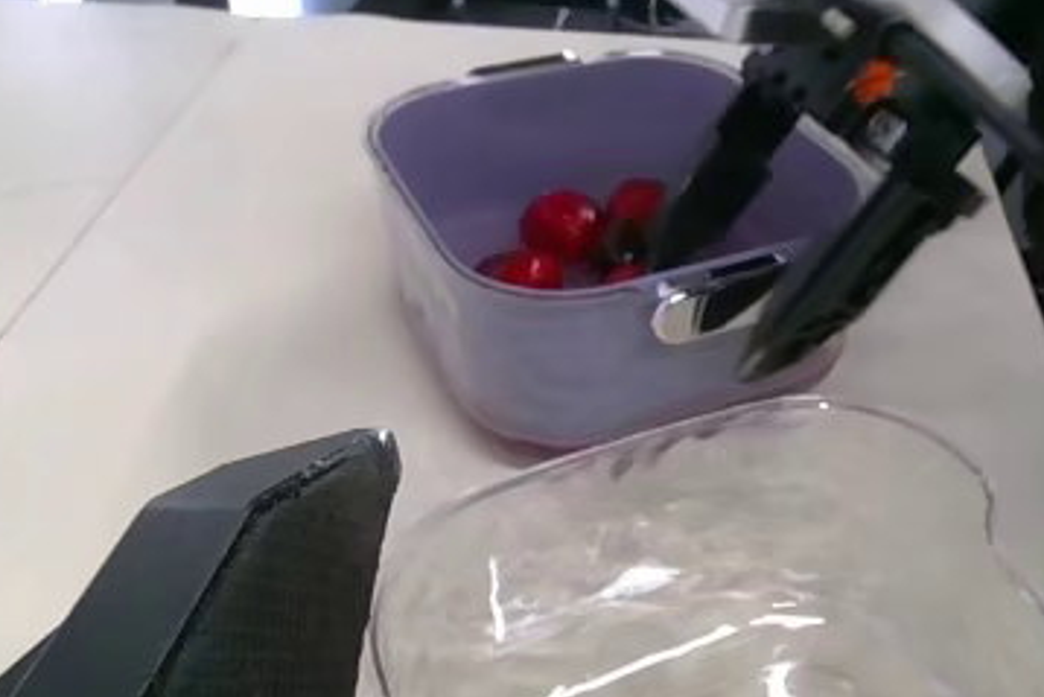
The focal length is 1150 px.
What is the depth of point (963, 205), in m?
0.302
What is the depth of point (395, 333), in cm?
41.6
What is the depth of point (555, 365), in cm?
33.1
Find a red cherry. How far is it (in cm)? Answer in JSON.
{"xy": [558, 223], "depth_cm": 41.2}
